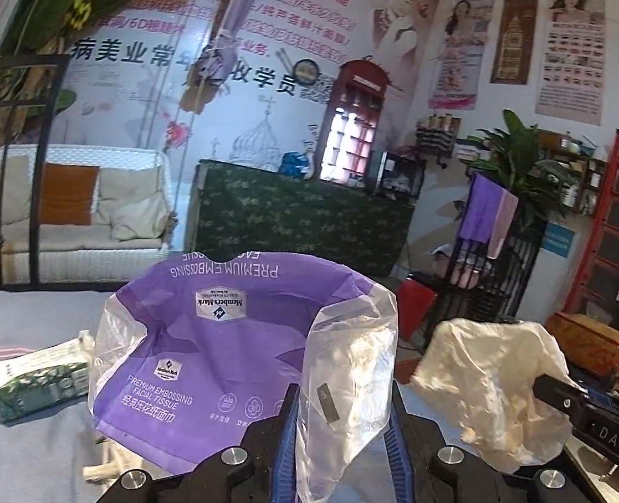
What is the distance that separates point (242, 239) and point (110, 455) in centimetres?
223.3

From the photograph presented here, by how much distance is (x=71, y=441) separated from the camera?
21.2 cm

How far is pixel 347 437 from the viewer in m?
0.092

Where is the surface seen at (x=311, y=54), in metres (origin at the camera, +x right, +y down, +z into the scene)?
(-0.028, -1.740, 2.628)

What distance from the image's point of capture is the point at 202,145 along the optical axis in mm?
2490

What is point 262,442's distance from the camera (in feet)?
0.268

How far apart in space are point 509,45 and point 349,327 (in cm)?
332.5

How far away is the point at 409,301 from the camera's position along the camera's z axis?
5.932 feet

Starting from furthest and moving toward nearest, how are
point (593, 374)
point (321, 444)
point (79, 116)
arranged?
point (79, 116) > point (593, 374) > point (321, 444)

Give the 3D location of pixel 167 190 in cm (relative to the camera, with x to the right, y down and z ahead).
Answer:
(-71.1, -32.5, 159.7)

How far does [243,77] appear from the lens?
2.458 metres

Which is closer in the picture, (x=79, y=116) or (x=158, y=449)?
(x=158, y=449)

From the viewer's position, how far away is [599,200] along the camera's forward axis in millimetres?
1546

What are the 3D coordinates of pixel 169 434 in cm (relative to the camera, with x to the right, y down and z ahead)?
(-7.2, 8.7, 14.1)

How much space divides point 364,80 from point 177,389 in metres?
3.163

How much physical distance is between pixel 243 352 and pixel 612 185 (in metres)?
2.304

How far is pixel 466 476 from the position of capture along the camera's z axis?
60mm

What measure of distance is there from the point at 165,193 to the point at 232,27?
1.387 meters

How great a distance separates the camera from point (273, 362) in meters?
0.160

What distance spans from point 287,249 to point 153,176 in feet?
3.923

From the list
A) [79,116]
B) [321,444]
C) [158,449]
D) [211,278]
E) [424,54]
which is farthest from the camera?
[424,54]

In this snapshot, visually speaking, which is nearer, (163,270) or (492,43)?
(163,270)

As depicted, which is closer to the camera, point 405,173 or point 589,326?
point 589,326
